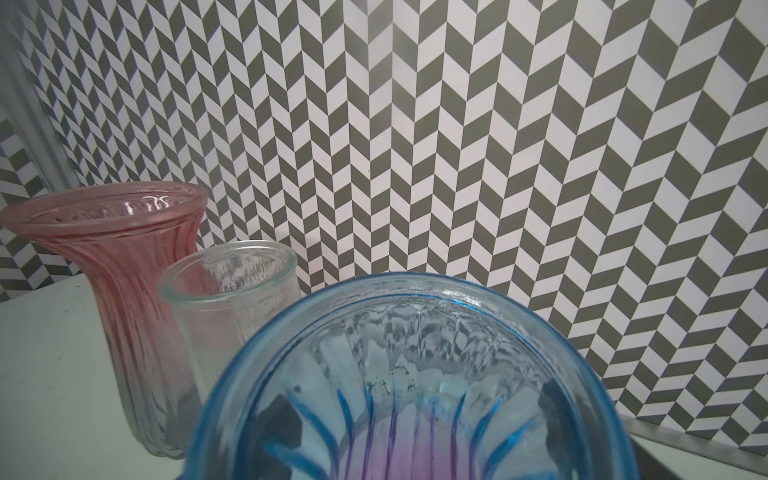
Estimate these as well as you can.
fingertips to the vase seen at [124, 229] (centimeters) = 18.7
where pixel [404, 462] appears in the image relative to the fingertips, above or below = below
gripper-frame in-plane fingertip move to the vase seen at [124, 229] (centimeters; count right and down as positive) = -16.4, -2.5
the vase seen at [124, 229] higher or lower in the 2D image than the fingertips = higher
